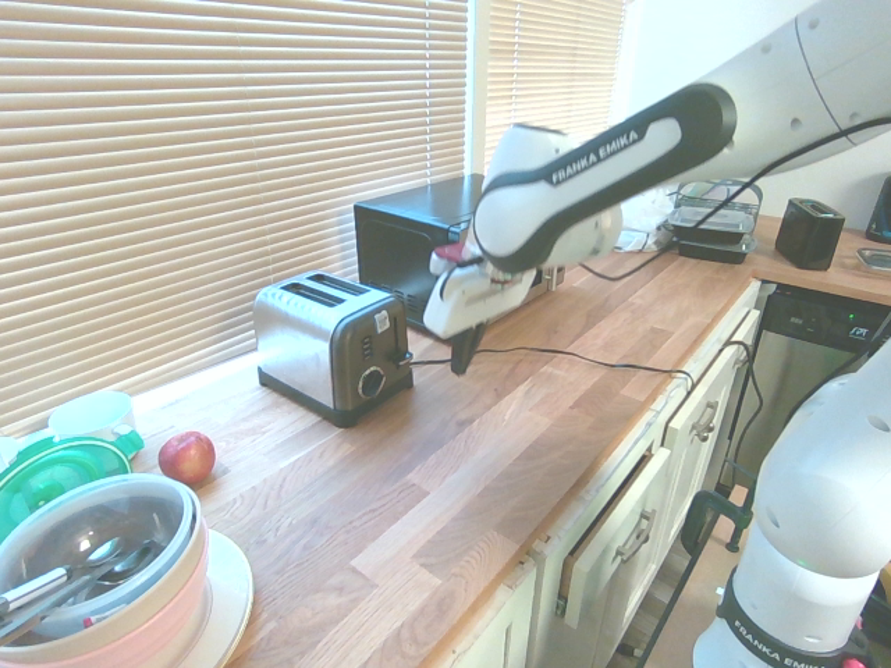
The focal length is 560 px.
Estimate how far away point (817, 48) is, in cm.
40.0
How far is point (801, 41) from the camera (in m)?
0.41
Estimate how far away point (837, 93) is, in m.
0.41
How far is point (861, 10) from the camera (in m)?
0.38
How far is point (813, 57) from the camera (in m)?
0.40
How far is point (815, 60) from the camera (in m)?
0.40
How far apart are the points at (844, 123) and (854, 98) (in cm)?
2.3
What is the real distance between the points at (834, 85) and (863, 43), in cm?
2.9
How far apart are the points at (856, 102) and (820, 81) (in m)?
0.03
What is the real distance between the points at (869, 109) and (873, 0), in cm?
7.1
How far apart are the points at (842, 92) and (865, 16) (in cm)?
4.8
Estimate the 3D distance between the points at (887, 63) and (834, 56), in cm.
3.2
